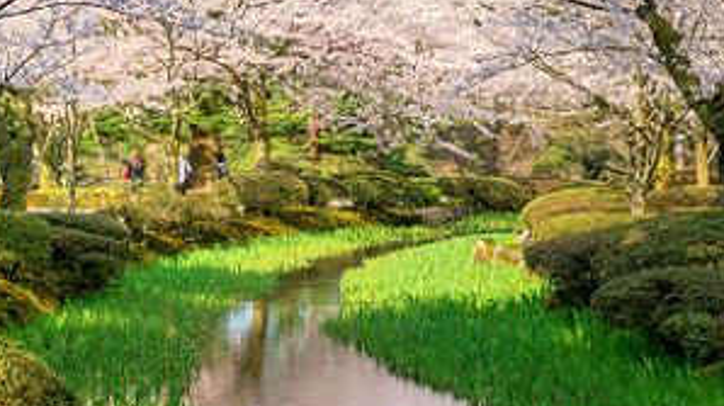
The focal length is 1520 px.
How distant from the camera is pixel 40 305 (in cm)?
1833

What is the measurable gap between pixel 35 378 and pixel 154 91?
2680cm

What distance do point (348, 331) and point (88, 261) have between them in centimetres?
442

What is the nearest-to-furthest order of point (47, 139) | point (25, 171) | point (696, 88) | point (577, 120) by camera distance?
point (696, 88)
point (25, 171)
point (47, 139)
point (577, 120)

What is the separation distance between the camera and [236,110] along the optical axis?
1585 inches

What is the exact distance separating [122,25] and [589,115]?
40.6 ft

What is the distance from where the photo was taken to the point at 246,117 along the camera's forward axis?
121 feet

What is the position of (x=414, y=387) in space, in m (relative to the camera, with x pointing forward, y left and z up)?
(14.28, -0.49, -1.74)

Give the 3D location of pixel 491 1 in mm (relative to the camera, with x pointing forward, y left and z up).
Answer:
(30590, -2629, 4075)

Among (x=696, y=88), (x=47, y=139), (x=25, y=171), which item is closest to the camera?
(x=696, y=88)

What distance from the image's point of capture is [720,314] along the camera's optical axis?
13537 millimetres

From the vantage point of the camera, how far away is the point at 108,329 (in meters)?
16.5

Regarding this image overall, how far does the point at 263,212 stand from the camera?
1381 inches

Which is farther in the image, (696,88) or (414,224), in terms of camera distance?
(414,224)

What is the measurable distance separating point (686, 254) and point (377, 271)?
877cm

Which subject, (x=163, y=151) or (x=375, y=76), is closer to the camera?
(x=375, y=76)

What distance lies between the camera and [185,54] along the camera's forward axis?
34.0 meters

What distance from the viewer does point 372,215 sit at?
134 ft

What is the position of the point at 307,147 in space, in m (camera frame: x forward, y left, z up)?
(47.85, 1.69, 1.75)

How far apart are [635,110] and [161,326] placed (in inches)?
441

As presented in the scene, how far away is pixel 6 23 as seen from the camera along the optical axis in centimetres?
2677

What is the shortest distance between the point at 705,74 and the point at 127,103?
2100 cm
